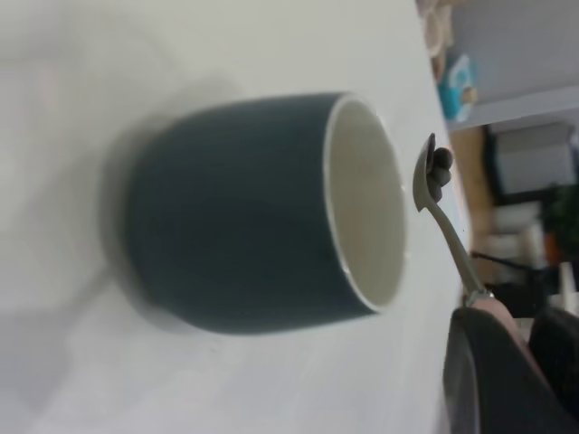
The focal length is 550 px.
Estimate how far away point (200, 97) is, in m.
0.267
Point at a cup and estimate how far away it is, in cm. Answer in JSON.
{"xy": [264, 214], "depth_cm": 17.7}
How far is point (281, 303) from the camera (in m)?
0.190
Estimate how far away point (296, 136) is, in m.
0.179
